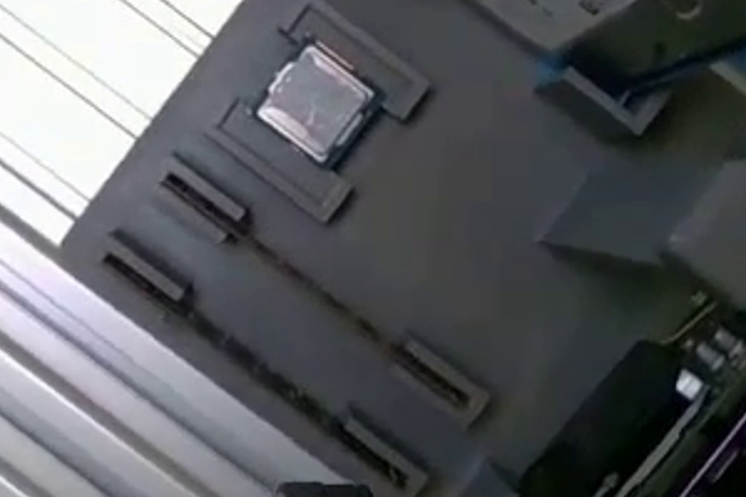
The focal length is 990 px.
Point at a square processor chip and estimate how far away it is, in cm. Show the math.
Position in the image: (317, 103)
Opposite edges: (277, 73), (356, 132)
Span in pixels = sqrt((356 - 277)**2 + (132 - 73)**2) = 99 px
Real span ~ 3.6 cm
Distance from the camera = focal length * real span / span in pixels = 990 * 3.6 / 99 = 36.0 cm
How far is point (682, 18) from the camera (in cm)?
26.5
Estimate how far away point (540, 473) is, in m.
0.338
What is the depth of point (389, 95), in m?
0.362
